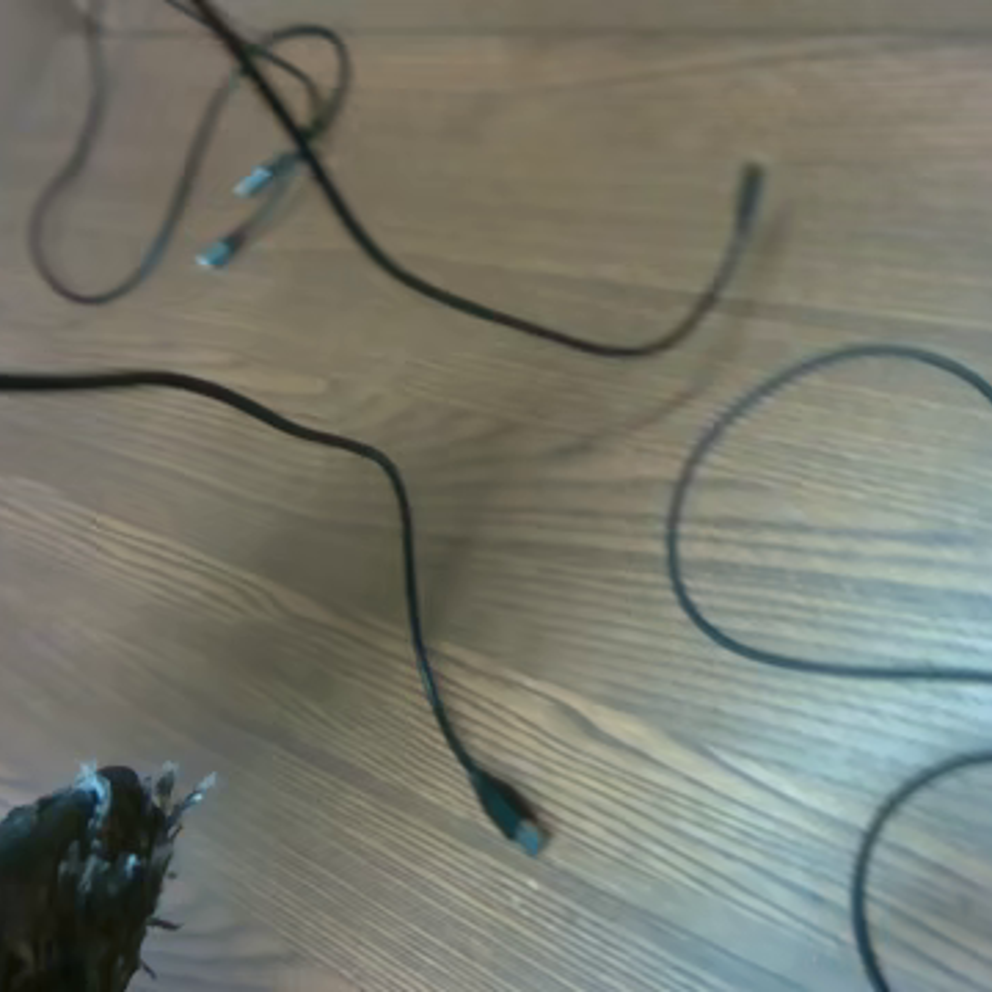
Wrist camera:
(1) What is the projected distance from the fingertips to the small plug near (505,803) along the approach direction, in centimeters? Just the number.
Solution: 24.5
(2) How far must the arm move sideways so the gripper is aligned with the small plug near (505,803), in centimeters? Just the number. Positive means left.
Solution: 5.4
